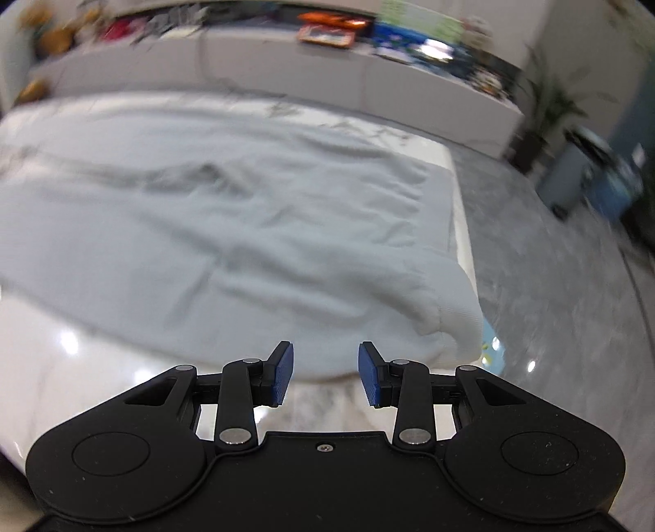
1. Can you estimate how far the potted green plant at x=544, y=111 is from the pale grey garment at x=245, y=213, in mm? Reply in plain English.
Measured in 3D, the distance from the pale grey garment at x=245, y=213 to the potted green plant at x=544, y=111 is 1597 millimeters.
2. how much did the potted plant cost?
can't tell from the photo
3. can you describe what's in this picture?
a black two-fingered gripper with blue tips points toward a pale grey cloth spread on a glossy white table, with a cluttered white ledge, a plant and a grey floor in the blurry background.
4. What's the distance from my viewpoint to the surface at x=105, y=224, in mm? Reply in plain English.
Looking through the camera, the surface at x=105, y=224 is about 272 millimeters away.
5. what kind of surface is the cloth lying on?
a shiny white marble-look tabletop
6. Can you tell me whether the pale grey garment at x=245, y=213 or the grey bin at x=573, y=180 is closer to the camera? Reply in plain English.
Between the grey bin at x=573, y=180 and the pale grey garment at x=245, y=213, the nearer to the camera turns out to be the pale grey garment.
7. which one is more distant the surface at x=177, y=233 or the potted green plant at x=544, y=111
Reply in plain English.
As for the surface at x=177, y=233 and the potted green plant at x=544, y=111, the farther away is the potted green plant at x=544, y=111.
